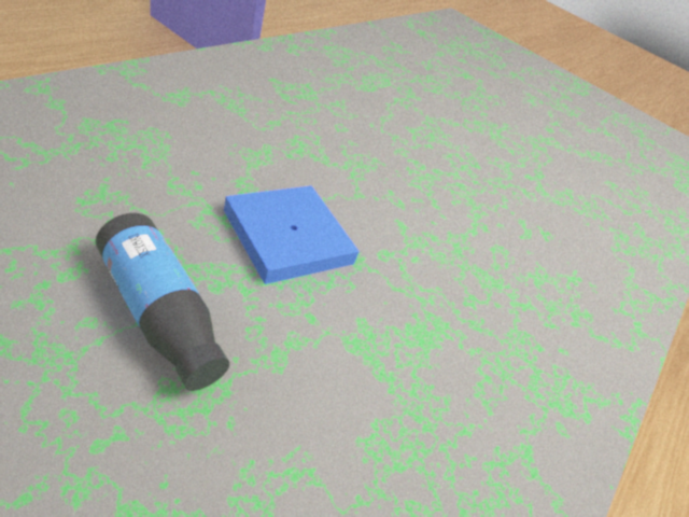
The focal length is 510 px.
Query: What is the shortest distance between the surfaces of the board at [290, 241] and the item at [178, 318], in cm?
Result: Approximately 6.2 centimetres.
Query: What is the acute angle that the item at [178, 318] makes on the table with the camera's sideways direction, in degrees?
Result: Approximately 53°.
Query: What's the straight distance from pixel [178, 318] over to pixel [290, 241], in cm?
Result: Approximately 13.5 centimetres.
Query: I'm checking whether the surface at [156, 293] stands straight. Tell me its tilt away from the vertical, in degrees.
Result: Approximately 66°.
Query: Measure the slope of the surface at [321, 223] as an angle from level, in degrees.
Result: Approximately 0°.
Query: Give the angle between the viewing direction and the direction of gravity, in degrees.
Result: Approximately 48°.
